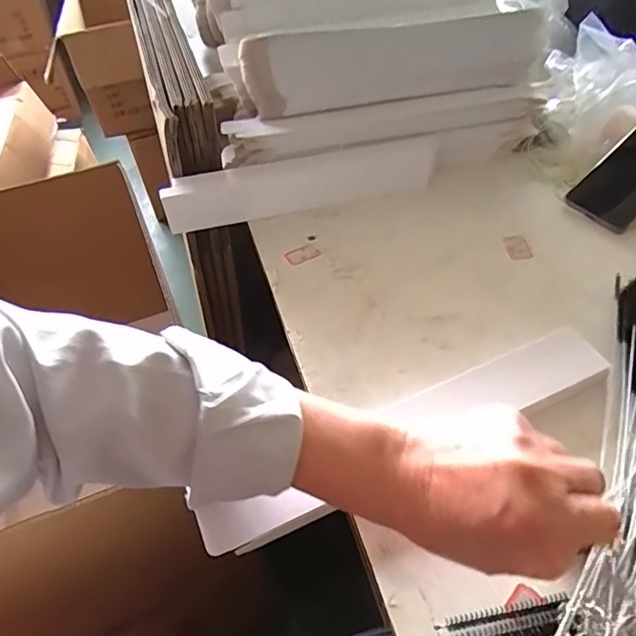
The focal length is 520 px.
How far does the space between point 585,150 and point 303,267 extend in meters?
0.376

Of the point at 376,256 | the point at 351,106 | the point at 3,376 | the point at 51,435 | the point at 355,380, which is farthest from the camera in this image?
the point at 351,106

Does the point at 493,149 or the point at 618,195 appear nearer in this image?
the point at 618,195

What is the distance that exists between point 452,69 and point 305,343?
0.364 metres

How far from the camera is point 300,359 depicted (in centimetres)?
47.3

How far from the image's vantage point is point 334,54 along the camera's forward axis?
0.557 meters

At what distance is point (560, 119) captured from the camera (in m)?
0.648

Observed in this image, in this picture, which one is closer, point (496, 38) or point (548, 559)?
point (548, 559)

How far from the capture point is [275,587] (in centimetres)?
82.0

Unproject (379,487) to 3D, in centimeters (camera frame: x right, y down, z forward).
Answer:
(3.4, 9.4, 28.8)

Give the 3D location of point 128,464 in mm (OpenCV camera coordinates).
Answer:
(-107, 82, 293)

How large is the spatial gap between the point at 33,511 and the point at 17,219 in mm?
641

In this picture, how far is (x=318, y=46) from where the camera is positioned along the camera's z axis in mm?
549

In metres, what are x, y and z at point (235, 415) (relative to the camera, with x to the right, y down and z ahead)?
(-0.044, 0.053, 0.281)

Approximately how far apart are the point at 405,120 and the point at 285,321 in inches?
11.66

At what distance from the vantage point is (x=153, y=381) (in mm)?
285

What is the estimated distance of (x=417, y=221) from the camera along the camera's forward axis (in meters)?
0.573

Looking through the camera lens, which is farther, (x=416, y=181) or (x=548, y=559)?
(x=416, y=181)

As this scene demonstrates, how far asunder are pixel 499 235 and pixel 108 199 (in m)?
0.701

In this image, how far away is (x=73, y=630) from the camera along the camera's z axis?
25.85 inches

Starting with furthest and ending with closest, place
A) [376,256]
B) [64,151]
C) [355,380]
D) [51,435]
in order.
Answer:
[64,151] → [376,256] → [355,380] → [51,435]

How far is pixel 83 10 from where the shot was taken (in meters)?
1.255

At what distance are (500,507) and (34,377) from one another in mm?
244
